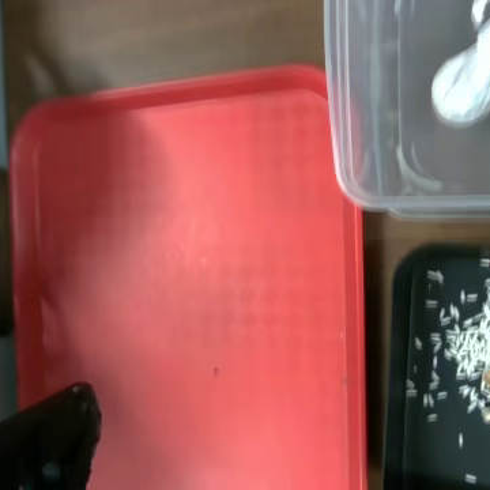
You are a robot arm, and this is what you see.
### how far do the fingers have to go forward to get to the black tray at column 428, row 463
0.136 meters

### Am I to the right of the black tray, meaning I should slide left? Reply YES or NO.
NO

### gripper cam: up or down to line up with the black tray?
Down

